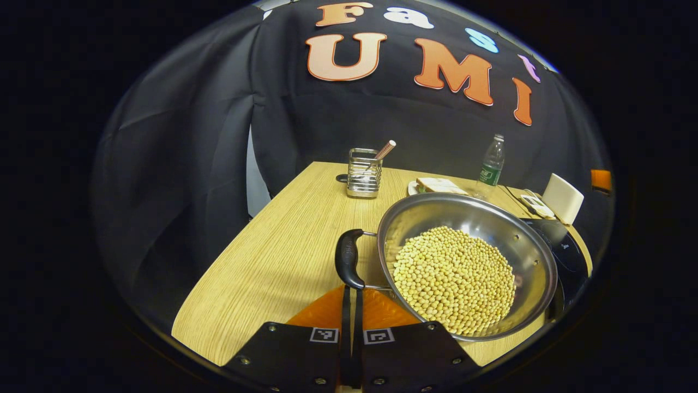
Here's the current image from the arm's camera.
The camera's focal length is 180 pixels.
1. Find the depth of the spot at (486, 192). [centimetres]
41.0
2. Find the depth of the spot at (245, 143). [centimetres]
57.6
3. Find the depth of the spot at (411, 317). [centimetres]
8.3
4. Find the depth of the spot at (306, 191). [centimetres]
41.3
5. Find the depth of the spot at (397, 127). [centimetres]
59.1
